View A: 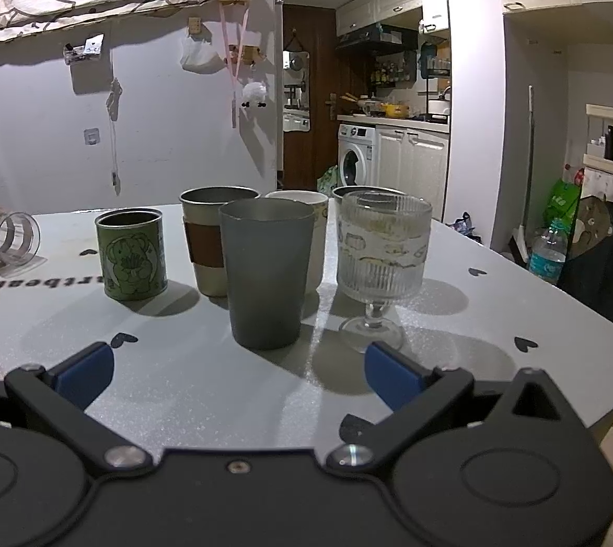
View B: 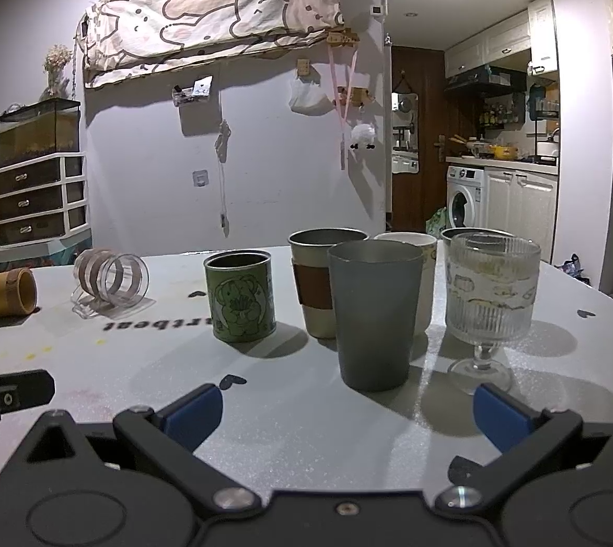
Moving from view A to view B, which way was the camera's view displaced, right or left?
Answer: Left
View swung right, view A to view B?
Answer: No
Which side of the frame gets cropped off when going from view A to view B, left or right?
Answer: Right
